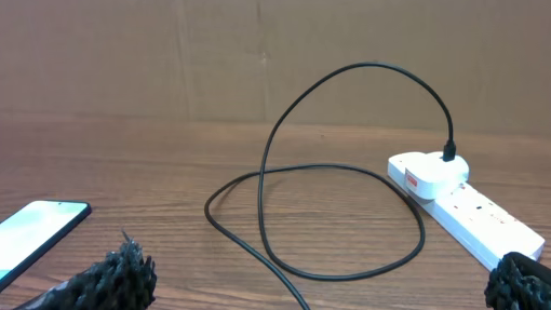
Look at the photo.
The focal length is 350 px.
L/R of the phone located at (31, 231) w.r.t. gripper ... left
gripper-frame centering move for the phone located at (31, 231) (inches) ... 12.3 left and 6.5 down
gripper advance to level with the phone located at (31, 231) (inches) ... 8.5
